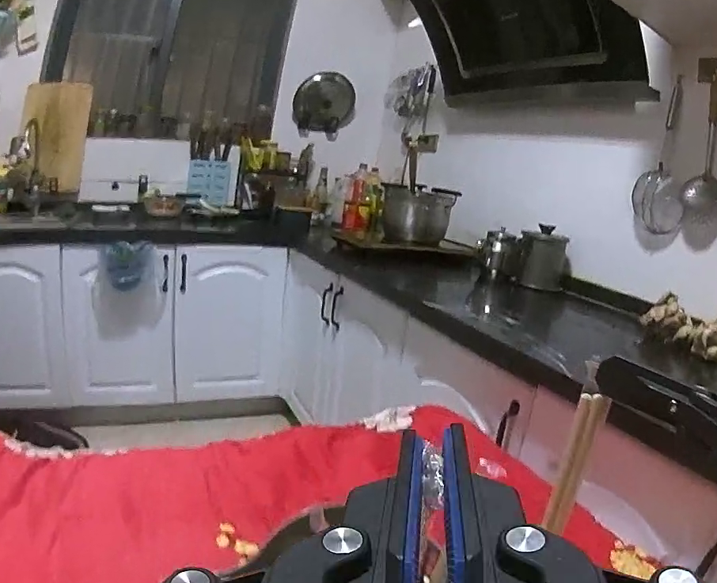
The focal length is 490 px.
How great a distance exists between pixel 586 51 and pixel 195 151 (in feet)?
5.343

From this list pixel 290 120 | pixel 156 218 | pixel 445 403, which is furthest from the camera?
pixel 290 120

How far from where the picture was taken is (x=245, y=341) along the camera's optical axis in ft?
5.814

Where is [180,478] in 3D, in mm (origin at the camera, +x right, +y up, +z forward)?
(-227, -225, 547)

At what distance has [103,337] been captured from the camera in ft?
5.054

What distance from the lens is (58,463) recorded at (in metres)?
0.521

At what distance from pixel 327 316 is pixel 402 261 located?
27.6 cm

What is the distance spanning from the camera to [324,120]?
7.263ft

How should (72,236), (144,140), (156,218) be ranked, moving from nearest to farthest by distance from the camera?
(72,236)
(156,218)
(144,140)

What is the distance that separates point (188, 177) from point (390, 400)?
4.761 ft

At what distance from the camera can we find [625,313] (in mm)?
1099

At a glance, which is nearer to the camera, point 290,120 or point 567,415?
point 567,415

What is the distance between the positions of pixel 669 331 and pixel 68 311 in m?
1.738

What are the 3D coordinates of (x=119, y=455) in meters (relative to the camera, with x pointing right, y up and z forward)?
(-0.328, -0.208, 0.573)

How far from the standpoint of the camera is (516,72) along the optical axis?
4.459ft

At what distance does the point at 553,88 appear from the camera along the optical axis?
4.074ft

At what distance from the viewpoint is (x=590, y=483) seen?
0.587 metres

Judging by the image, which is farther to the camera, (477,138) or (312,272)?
(477,138)

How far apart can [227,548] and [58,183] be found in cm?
189.7

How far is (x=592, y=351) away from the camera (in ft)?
2.424

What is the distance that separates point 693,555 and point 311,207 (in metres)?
1.899

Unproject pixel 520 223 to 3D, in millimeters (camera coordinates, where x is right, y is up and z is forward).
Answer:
(510, 222, 1488)

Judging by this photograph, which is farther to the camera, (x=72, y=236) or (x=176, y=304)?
(x=176, y=304)
